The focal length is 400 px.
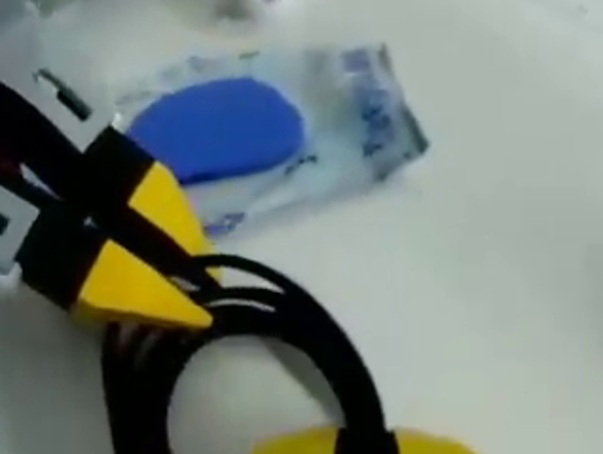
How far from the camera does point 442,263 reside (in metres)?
0.158

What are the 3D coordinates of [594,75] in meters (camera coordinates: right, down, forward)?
(0.207, -0.117, 0.221)

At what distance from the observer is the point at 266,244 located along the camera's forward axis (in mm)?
174

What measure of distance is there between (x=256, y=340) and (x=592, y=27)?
1.229 ft

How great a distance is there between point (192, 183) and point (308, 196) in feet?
0.198

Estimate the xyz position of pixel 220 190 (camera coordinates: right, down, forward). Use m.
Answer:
(-0.039, -0.017, 0.190)

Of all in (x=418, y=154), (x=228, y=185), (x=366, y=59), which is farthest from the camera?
(x=366, y=59)

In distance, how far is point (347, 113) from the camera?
0.195 m

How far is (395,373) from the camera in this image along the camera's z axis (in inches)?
5.40

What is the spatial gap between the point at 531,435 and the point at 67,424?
0.190 meters

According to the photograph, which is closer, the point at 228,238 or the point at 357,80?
the point at 228,238

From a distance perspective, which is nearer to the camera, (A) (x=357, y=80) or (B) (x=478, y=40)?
(A) (x=357, y=80)

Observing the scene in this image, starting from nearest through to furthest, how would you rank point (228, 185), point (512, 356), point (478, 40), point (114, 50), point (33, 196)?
1. point (33, 196)
2. point (512, 356)
3. point (228, 185)
4. point (478, 40)
5. point (114, 50)

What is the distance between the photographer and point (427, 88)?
219 millimetres

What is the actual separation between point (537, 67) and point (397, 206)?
163mm

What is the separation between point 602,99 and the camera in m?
0.206

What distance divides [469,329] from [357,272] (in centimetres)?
5.0

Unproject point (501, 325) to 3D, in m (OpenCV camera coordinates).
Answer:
(0.078, 0.038, 0.140)

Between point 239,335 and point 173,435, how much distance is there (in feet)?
0.160

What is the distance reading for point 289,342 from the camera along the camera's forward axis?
0.146 metres

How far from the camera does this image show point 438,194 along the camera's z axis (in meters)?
0.177

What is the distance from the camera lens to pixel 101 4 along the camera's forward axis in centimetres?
38.4
